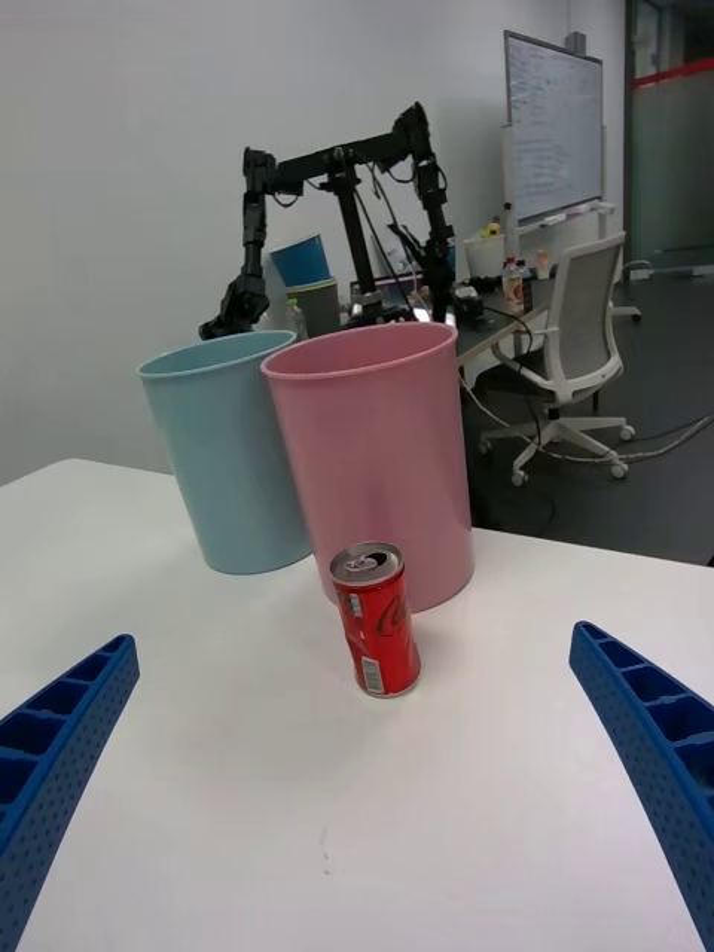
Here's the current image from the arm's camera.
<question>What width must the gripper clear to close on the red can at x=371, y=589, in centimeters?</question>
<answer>4.7 cm</answer>
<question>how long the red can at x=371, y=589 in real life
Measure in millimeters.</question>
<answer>Approximately 111 mm.</answer>
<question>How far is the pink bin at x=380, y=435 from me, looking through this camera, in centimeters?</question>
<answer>43.8 cm.</answer>
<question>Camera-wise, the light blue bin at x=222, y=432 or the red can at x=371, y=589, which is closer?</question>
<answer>The red can is the nearer one.</answer>
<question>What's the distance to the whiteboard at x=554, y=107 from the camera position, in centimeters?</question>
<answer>About 350.8 cm.</answer>
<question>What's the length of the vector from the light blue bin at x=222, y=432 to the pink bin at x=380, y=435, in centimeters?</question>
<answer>It's about 17.7 cm.</answer>
